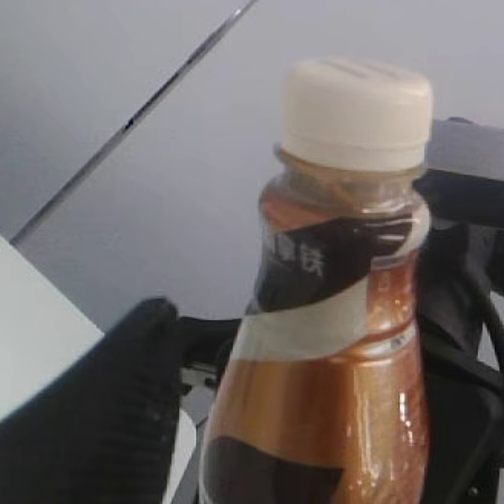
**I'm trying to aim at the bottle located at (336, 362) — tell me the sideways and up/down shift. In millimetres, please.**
1 mm left, 18 mm down

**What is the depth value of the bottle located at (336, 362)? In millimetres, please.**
about 148 mm

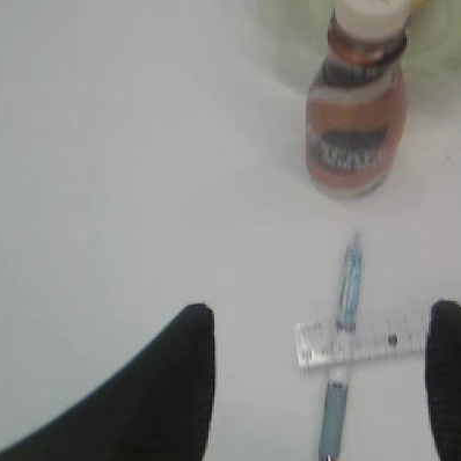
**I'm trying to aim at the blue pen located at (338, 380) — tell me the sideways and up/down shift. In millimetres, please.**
12 mm right, 140 mm down

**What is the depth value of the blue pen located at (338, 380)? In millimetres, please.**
about 320 mm

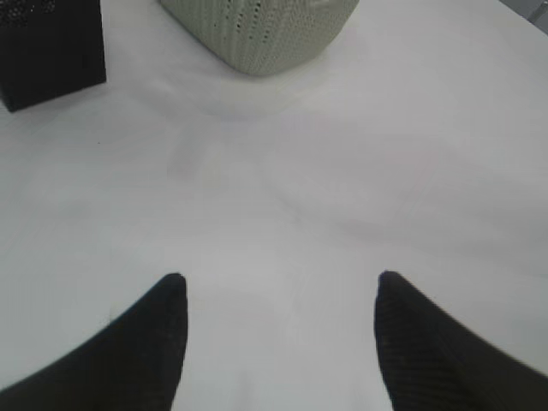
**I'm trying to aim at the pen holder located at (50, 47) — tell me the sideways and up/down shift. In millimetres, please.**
147 mm left, 61 mm up

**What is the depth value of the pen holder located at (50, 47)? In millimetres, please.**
about 272 mm

